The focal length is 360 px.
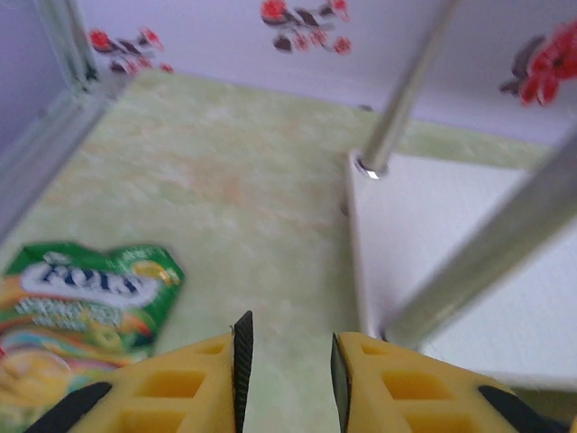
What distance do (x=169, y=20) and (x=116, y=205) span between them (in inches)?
10.23

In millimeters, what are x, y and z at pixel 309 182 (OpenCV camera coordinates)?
(23, -37, 394)

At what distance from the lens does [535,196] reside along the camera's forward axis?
0.12 metres

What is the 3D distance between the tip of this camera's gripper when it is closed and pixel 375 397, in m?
0.04

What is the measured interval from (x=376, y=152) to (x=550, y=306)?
17.4 cm

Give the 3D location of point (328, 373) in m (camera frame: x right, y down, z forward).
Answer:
(0.031, 0.120, 0.269)

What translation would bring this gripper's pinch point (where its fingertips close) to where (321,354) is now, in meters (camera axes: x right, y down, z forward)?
(0.025, 0.079, 0.183)

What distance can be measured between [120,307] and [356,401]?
23.2 cm

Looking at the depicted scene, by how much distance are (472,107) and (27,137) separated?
57.2 centimetres

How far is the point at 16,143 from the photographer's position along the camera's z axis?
42.1 centimetres

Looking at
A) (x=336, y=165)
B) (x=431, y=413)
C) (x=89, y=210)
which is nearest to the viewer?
(x=431, y=413)

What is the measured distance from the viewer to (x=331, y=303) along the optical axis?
1.005 ft

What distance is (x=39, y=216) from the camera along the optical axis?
0.32 m

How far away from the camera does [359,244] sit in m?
0.27

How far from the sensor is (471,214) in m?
0.30

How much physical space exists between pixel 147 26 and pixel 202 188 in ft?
0.83

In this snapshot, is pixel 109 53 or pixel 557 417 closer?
pixel 557 417

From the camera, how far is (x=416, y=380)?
71 millimetres

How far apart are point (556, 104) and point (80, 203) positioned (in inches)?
22.72

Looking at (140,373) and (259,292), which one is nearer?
(140,373)

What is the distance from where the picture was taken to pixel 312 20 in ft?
1.39

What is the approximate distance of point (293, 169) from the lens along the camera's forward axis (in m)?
0.40

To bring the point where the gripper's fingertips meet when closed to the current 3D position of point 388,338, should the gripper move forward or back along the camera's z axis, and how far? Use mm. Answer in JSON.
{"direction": "forward", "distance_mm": 126}

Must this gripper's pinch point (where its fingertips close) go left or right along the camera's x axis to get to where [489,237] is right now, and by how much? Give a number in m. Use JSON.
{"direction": "right", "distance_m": 0.080}

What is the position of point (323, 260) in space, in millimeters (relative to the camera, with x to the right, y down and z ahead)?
(32, 41, 332)

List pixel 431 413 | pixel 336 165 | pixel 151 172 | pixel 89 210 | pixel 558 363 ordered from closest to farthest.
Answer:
pixel 431 413 → pixel 558 363 → pixel 89 210 → pixel 151 172 → pixel 336 165

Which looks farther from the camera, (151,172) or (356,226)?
(151,172)
